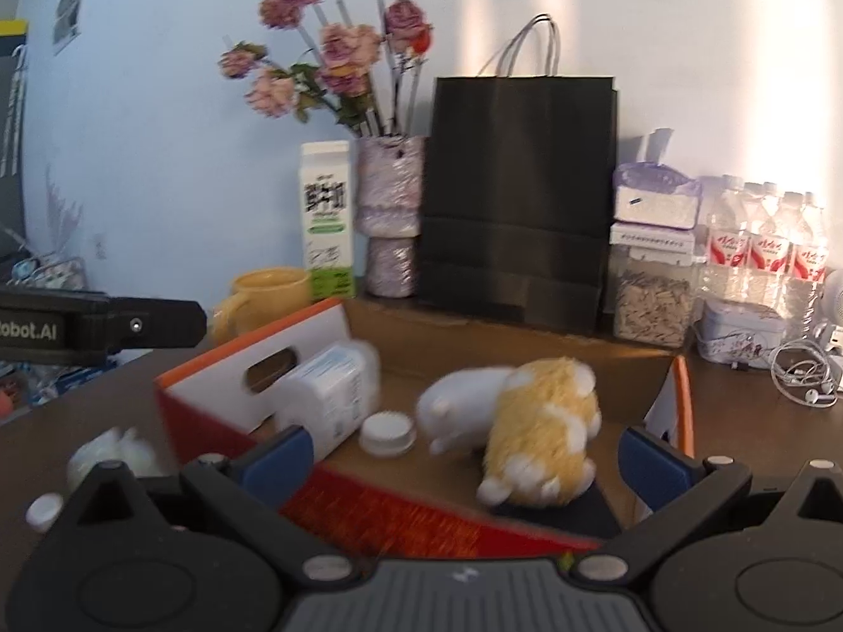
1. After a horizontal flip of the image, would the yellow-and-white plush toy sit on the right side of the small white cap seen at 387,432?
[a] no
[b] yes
a
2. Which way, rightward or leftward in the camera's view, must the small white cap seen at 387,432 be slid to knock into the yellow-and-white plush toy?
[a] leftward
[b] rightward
b
